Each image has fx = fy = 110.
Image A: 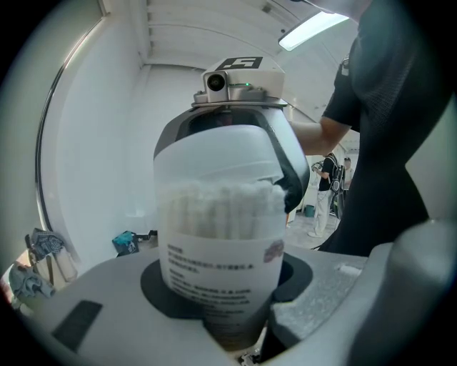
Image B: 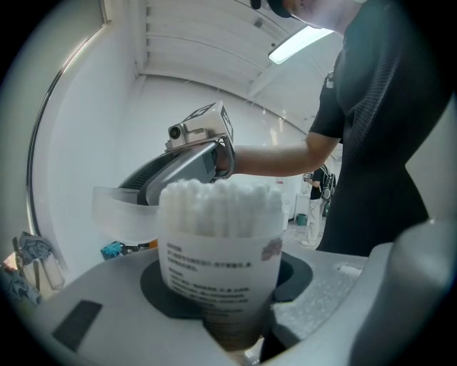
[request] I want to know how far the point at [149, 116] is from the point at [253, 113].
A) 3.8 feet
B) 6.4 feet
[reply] B
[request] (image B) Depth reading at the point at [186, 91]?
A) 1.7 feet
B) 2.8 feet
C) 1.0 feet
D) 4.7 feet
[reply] D
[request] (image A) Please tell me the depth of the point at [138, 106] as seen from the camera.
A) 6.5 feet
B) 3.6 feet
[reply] B
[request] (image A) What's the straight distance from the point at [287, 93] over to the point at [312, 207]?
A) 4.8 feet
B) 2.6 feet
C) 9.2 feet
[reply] C
